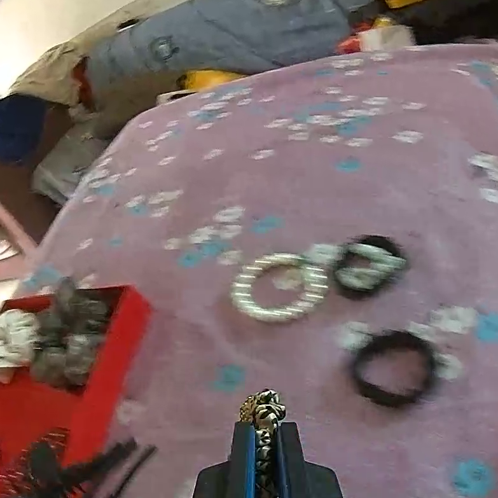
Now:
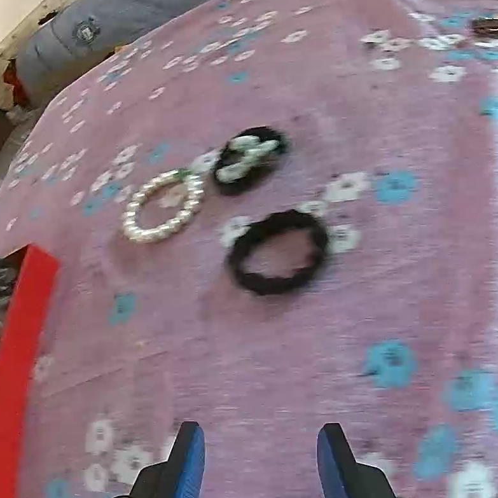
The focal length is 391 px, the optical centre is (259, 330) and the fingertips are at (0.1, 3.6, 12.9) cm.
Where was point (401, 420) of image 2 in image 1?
out of view
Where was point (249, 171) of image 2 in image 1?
[376, 284]
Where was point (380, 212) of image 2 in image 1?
[478, 349]
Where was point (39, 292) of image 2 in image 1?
[131, 336]
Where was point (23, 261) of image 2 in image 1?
[119, 301]
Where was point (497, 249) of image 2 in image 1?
out of view
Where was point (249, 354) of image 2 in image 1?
[358, 451]
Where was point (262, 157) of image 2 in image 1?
[389, 274]
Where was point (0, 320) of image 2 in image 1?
[92, 357]
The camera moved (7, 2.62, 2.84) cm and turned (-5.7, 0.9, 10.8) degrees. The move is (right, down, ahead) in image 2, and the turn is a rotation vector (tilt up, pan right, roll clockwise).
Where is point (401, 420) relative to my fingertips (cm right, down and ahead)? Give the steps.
In image 1: out of view, so can't triangulate
Depth by eye ≈ 15.0 cm
Right of the camera ≈ 5.8 cm
Down from the camera ≈ 3.7 cm
Offset = (right, down, depth) - fingertips = (5.8, 3.7, 15.0) - (0.1, 3.6, 12.9) = (5.7, 0.1, 2.1) cm
Is that point where the fingertips would close? no
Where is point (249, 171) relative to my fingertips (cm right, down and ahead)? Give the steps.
In image 1: (376, 284)
Lens distortion: small
With the camera's turn undone = (376, 284) rotated by (5.7, -0.9, -10.8) degrees = (357, 223)
Disparity in x = 357 - 249 = 108 px
Pixels from centre = 357 - 259 = 98 px
Depth = (focal length · move right - pixels from centre · move ahead) / disparity = (391 · 7 - 98 · 2.84) / 108 = (2737 - 278.32) / 108 = 2458.68 / 108 = 22.8 cm
Right of the camera ≈ -0.7 cm
Down from the camera ≈ -9.9 cm
Offset = (right, down, depth) - fingertips = (-0.7, -9.9, 22.8) - (0.1, 3.6, 12.9) = (-0.8, -13.5, 9.9) cm
Is that point where the fingertips would close? no
